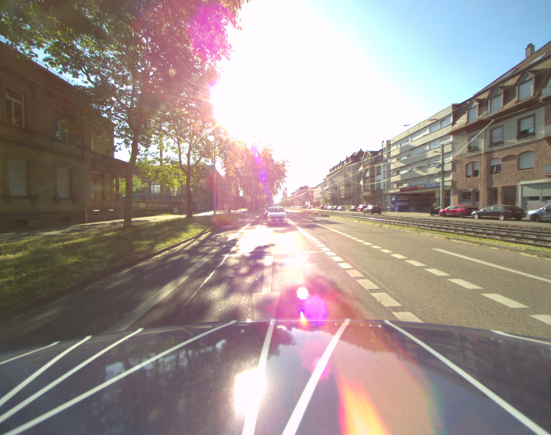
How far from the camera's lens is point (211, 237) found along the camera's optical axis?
1210cm

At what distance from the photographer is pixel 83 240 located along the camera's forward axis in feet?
30.4

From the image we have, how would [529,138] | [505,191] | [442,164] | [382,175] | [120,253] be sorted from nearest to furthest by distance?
[120,253], [529,138], [505,191], [442,164], [382,175]

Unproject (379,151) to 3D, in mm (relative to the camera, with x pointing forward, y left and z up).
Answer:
(57647, -27306, 17492)

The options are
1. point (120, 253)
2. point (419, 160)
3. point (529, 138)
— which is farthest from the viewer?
point (419, 160)

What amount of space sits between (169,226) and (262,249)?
9.79 metres

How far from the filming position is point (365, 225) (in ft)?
51.3

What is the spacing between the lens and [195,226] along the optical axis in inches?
617

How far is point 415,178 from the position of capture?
40.8 meters

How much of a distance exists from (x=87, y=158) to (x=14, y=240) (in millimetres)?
9324

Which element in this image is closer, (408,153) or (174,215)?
(174,215)

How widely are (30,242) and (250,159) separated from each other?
45.5 metres

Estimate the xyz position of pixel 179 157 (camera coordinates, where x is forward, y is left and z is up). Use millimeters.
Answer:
(22928, 10186, 6300)

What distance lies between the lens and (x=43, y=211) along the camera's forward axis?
520 inches

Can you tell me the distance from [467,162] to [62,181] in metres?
43.2

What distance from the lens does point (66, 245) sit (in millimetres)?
8304

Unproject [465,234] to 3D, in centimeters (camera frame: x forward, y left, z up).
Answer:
(1222, -1039, -91)

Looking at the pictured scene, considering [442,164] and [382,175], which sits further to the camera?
[382,175]

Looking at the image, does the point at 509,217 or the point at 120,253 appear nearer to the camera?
the point at 120,253

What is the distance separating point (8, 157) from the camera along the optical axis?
1137 cm

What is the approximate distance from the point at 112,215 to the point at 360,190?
61200mm

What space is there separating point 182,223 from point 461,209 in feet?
98.6

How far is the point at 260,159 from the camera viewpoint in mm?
55277
